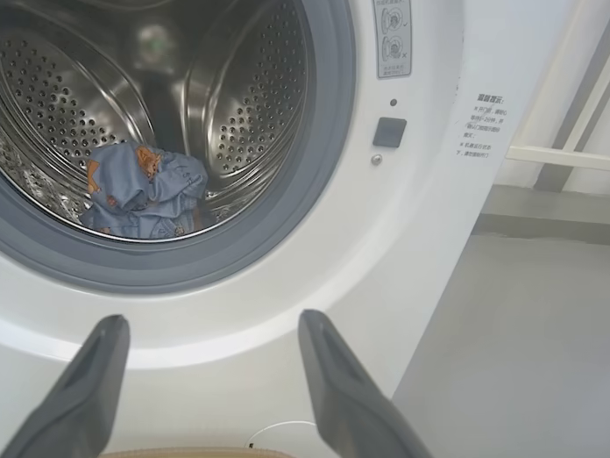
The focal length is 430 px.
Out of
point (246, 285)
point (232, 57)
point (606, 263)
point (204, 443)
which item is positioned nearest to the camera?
point (246, 285)

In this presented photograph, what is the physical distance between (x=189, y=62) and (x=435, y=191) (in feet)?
1.30

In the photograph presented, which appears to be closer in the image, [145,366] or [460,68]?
[460,68]

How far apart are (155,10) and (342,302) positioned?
0.43 metres

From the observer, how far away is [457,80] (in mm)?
316

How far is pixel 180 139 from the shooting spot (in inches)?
24.53

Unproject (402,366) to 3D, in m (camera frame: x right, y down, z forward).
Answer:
(0.098, 0.141, 0.455)

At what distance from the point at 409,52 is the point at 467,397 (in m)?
0.61

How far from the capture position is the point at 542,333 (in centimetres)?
92.9

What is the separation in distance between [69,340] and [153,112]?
364 mm

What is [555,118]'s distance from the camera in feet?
4.60

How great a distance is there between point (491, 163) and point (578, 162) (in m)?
1.32

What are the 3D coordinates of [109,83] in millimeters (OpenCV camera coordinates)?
(-267, -201, 559)

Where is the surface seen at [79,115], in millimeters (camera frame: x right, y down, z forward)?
(-306, -156, 547)

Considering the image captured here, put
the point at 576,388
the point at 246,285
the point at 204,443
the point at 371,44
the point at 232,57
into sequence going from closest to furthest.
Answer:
the point at 371,44 < the point at 246,285 < the point at 204,443 < the point at 232,57 < the point at 576,388

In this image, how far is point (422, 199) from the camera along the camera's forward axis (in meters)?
0.35

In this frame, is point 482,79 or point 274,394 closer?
point 482,79

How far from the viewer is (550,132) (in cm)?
142.9

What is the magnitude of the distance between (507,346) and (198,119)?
2.300ft

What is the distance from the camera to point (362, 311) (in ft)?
1.32

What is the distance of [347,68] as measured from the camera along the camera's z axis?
0.988ft

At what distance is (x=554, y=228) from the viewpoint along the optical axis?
4.558 ft
